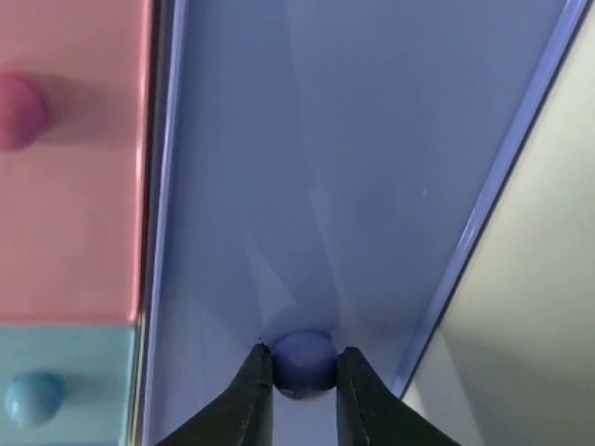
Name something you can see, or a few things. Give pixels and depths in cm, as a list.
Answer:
- pink drawer-box (10, 213): 16.7 cm
- blue drawer-box (351, 141): 11.7 cm

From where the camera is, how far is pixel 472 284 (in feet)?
0.45

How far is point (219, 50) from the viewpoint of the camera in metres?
0.10

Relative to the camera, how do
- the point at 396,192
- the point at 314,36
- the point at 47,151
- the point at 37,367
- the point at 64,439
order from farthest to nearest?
the point at 64,439, the point at 37,367, the point at 47,151, the point at 396,192, the point at 314,36

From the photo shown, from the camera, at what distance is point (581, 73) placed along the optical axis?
4.28 inches

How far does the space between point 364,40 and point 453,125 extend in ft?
0.09

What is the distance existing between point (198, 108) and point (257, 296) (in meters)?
0.05

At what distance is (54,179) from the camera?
6.46 inches

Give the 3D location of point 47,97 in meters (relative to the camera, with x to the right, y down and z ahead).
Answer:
(-0.066, -0.033, 0.152)

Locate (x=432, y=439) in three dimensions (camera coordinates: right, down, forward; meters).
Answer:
(0.020, 0.033, 0.081)

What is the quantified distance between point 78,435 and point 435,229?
0.17m

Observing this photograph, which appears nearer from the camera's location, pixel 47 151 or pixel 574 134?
pixel 574 134

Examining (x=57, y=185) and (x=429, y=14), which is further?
(x=57, y=185)

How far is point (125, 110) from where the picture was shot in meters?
0.16

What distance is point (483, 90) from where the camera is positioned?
0.382 feet

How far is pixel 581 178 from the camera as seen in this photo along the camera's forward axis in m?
0.11

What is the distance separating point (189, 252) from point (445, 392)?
77 mm

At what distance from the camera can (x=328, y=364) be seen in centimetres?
14.2
